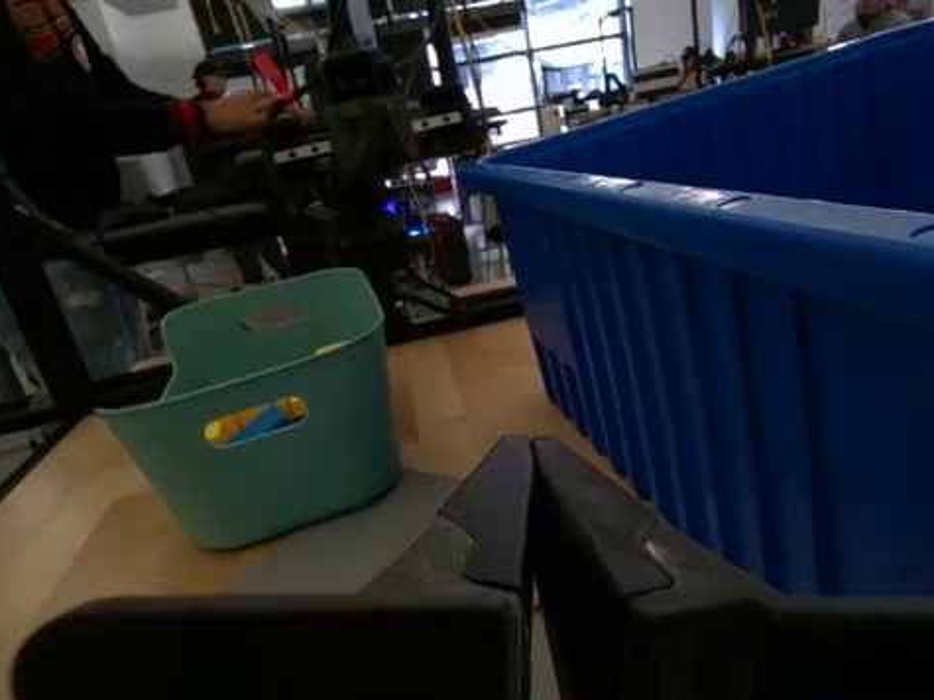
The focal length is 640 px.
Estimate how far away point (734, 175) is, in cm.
56.4
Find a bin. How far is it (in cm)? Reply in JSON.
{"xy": [262, 484], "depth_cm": 40.1}
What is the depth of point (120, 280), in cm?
69.0
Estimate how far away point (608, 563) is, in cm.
6.5
